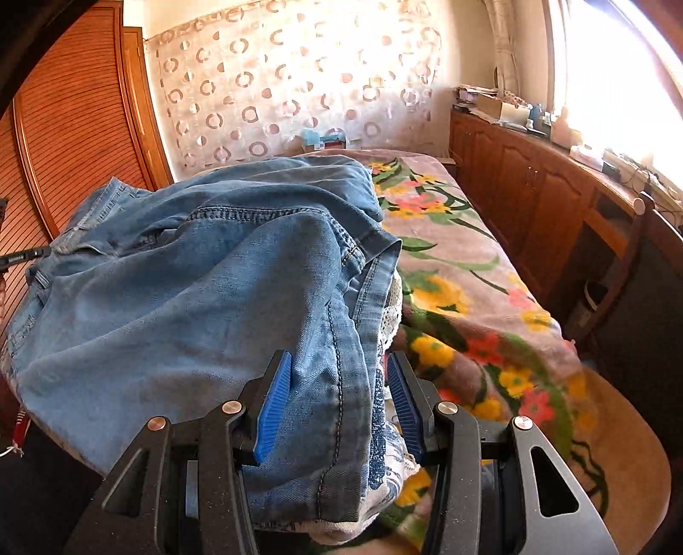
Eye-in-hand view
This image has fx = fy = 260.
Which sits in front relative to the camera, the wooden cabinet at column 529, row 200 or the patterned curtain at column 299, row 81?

The wooden cabinet

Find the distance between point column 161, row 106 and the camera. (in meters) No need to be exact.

1.56 m

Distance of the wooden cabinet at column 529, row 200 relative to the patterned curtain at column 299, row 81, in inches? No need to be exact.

71 in

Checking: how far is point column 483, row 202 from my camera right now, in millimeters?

1560 mm

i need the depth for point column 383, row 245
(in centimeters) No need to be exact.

19 cm

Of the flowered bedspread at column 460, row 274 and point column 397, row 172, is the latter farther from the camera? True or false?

True

